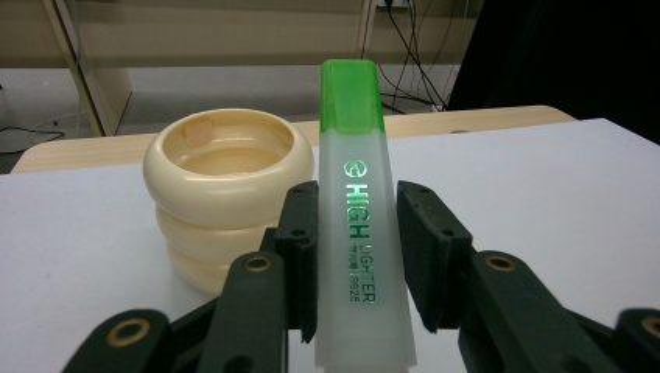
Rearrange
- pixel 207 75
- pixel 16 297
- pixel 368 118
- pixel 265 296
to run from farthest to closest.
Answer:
pixel 207 75 → pixel 16 297 → pixel 368 118 → pixel 265 296

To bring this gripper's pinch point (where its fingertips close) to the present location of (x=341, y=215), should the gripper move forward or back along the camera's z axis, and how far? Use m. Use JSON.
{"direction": "back", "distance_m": 0.018}

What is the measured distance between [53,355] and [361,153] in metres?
0.218

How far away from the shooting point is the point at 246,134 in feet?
0.819

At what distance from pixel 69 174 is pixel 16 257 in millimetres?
102

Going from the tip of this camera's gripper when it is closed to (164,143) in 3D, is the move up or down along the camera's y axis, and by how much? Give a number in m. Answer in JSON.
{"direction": "up", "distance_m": 0.034}

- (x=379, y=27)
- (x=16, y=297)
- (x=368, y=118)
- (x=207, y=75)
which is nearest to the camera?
(x=368, y=118)

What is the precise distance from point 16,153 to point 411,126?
170.6 cm

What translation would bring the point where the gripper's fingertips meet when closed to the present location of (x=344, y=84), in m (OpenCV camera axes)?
(-0.004, -0.045, 0.012)

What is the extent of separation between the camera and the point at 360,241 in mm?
90

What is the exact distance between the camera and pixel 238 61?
1.507m

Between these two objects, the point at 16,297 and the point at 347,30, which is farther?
the point at 347,30

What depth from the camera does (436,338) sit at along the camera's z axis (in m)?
0.225

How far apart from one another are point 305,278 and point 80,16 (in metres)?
1.650

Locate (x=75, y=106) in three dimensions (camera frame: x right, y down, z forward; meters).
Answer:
(-1.334, -0.422, 1.754)

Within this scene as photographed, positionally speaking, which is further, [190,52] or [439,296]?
[190,52]

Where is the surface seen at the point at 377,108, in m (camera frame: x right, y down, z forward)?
(0.017, -0.029, 0.123)

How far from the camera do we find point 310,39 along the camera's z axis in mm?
1521

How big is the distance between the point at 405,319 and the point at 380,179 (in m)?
0.041

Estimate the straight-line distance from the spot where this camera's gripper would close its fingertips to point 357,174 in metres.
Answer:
0.014

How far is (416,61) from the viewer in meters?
1.675

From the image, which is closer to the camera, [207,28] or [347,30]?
[207,28]

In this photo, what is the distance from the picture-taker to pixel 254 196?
183 millimetres

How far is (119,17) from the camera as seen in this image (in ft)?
4.241

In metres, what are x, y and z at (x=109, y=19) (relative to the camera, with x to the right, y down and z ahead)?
(-0.849, -0.646, 1.290)

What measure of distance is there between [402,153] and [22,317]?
1.183ft

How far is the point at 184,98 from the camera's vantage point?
1914 millimetres
